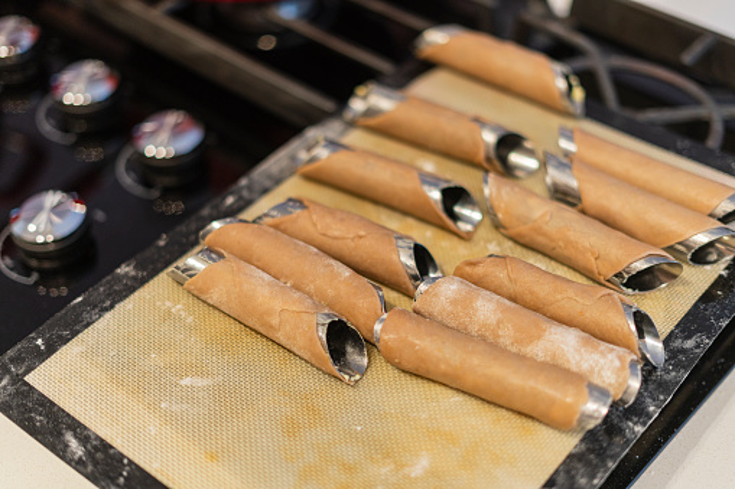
Query: Can you estimate how far the metallic tube opening located at x=646, y=274 is from the raw cannoli dough tube located at x=491, y=372? [centimetres]
Result: 12.0
Query: How far from the surface at x=259, y=33 is the surface at x=368, y=359? [centimetres]
Result: 33.2
Query: How much farther from the viewer is the surface at x=259, y=33 than the metallic tube opening located at x=646, y=274? [centimetres]
Result: 21.1
